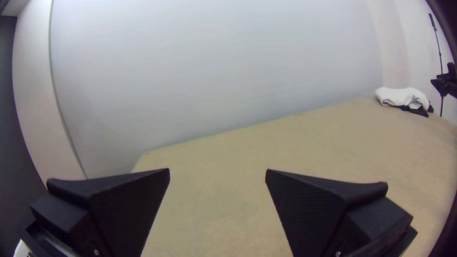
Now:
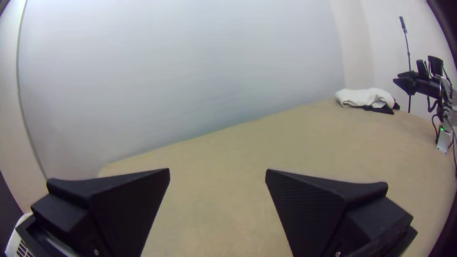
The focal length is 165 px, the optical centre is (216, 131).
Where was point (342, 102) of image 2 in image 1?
[382, 101]
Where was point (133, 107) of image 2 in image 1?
[177, 95]
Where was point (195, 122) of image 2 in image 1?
[240, 112]
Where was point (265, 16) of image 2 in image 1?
[307, 10]
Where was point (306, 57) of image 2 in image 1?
[346, 53]
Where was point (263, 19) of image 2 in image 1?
[304, 12]
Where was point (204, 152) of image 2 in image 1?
[252, 142]
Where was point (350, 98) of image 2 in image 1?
[389, 97]
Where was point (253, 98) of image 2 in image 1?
[297, 92]
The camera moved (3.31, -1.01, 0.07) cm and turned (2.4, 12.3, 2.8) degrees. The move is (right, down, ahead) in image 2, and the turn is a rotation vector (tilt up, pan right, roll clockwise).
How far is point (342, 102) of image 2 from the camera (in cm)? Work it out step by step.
Same point in image 1: (382, 101)
Lens distortion: too large to triangulate
Depth: about 55.3 cm
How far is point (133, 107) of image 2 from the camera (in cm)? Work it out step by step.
Same point in image 1: (177, 95)
Lens distortion: too large to triangulate
Depth: about 51.4 cm
